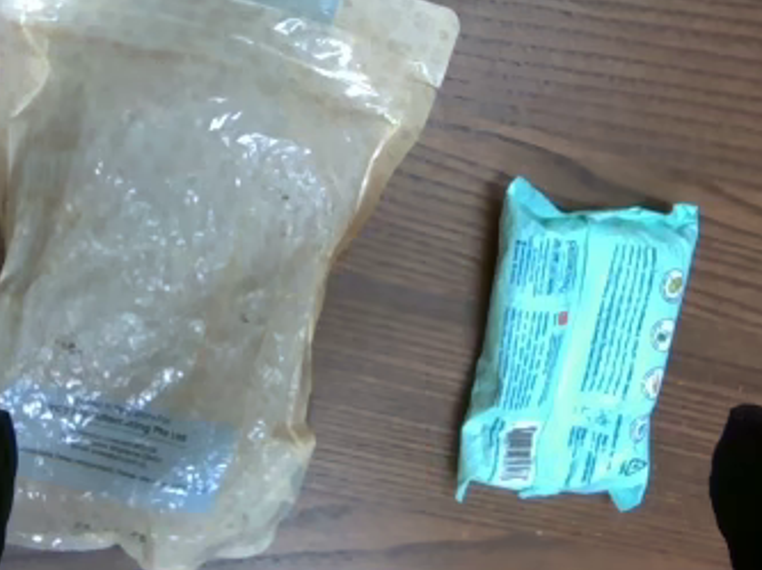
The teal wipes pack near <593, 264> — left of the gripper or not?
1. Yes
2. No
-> 2.
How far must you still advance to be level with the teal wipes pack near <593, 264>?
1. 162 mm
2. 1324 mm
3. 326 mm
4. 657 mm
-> 1.
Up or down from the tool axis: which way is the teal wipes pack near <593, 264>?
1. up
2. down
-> 2.
